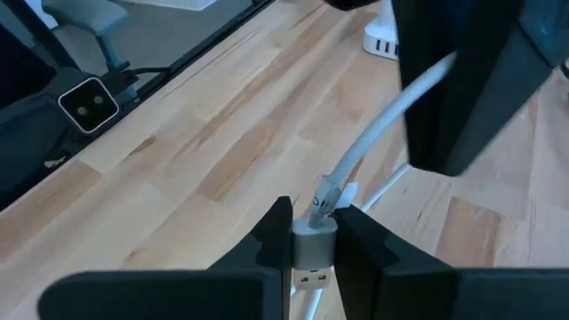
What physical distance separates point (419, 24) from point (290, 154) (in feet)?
0.562

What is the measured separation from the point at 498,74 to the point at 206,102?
279mm

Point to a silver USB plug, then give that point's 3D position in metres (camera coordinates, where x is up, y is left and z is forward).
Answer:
(313,253), at (-0.028, -0.009, 0.087)

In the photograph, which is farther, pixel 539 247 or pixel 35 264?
pixel 35 264

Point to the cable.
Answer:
(373,133)

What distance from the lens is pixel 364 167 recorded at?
0.742 feet

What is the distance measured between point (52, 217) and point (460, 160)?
28.6 cm

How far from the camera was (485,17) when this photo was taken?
0.065m

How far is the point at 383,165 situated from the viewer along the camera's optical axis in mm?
225

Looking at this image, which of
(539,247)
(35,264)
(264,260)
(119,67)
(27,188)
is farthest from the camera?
(119,67)

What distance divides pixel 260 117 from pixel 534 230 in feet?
0.734

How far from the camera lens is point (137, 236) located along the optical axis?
21.1 cm

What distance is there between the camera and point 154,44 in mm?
2087

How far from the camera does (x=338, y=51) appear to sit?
0.344 meters

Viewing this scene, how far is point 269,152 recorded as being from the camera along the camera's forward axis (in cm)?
25.0

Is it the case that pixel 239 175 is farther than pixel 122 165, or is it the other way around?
pixel 122 165

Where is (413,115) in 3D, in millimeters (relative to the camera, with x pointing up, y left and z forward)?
(13, -36, 80)

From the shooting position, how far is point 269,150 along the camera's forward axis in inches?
9.89

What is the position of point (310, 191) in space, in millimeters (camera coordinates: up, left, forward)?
(-23, -19, 218)
